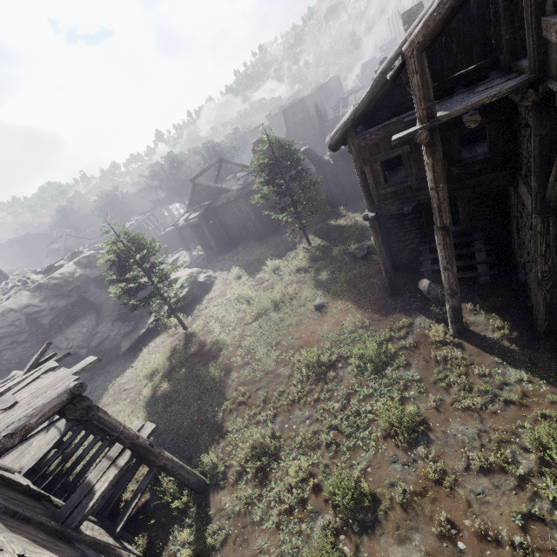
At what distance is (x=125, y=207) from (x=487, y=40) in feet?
212

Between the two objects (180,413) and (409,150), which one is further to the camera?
(180,413)

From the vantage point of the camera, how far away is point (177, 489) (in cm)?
930

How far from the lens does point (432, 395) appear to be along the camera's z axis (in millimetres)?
8531

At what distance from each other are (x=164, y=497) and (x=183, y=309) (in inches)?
552

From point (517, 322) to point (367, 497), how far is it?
25.0ft

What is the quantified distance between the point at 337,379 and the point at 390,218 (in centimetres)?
794

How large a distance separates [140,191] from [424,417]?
2726 inches

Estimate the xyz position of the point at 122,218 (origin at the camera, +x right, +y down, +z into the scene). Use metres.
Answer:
(-26.36, -10.06, 47.00)

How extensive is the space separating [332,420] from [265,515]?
324cm

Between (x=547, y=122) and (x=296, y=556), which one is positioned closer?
(x=547, y=122)

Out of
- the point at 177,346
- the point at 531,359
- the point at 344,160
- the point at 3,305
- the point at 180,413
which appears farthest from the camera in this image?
the point at 344,160

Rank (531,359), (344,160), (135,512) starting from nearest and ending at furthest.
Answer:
(531,359)
(135,512)
(344,160)

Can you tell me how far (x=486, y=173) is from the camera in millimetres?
9047

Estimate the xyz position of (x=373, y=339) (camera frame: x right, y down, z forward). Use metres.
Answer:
(3.83, 2.47, 11.20)

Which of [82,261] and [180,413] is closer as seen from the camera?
[180,413]

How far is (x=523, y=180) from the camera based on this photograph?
26.0ft

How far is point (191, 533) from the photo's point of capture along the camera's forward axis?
812 cm

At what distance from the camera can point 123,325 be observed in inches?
810

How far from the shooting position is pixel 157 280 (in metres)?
17.0

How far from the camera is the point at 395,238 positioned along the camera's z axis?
547 inches

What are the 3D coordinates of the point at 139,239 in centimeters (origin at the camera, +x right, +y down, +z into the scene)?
(-824, -230, 1653)

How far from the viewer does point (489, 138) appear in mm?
8438
